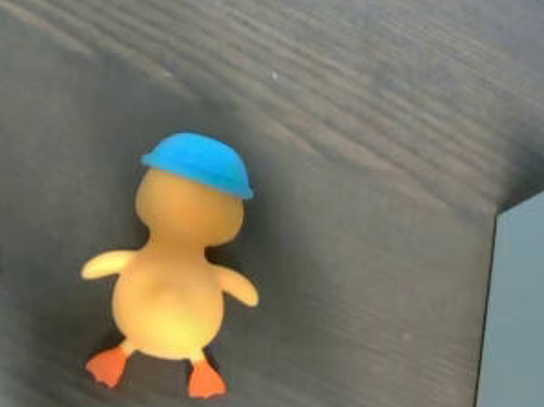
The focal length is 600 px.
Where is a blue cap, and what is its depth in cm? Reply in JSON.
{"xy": [192, 156], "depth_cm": 26.3}
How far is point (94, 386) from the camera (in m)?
0.272
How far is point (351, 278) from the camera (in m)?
0.319
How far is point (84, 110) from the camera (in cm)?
31.2
